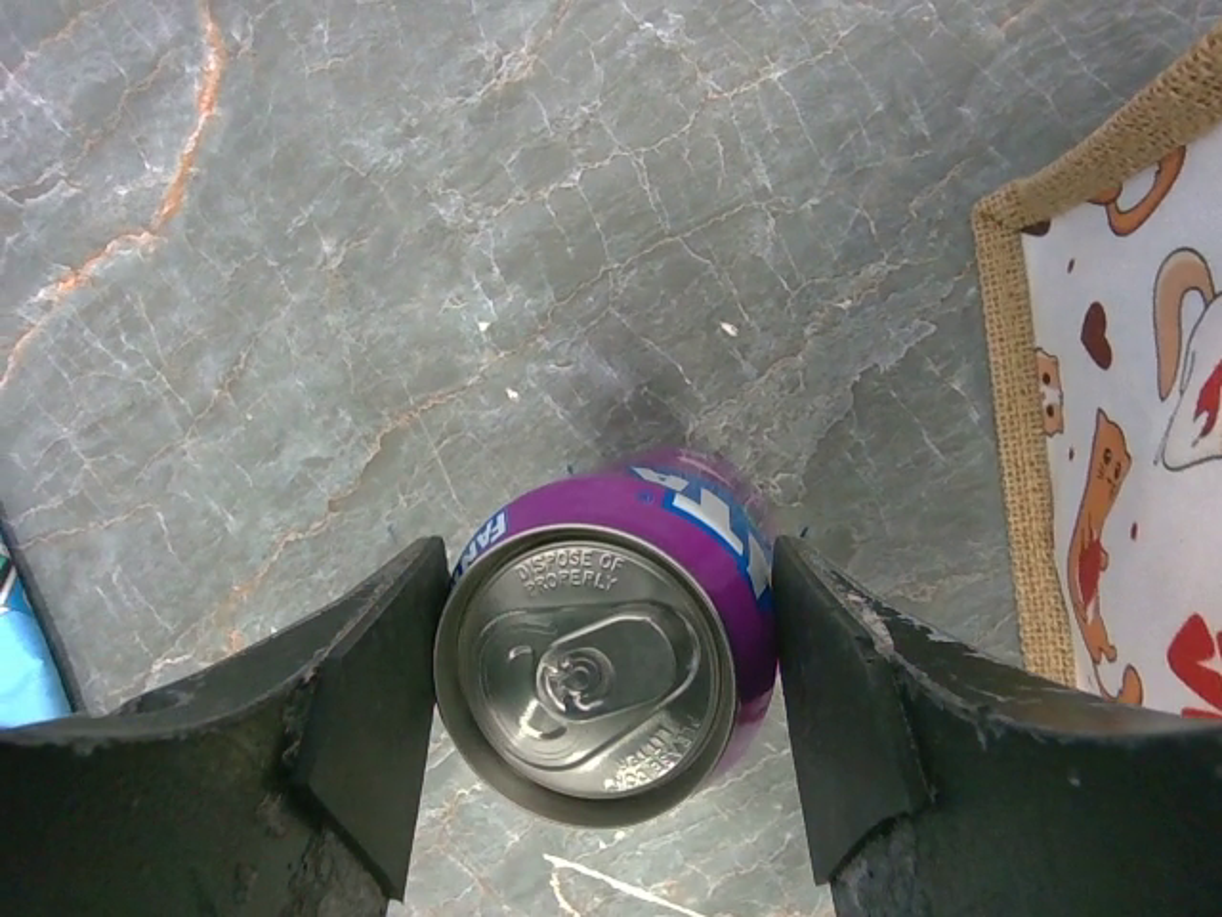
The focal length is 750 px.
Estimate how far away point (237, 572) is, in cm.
26.5
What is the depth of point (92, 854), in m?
0.051
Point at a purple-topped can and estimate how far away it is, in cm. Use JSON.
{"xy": [604, 654], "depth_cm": 12.6}
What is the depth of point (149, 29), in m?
0.256
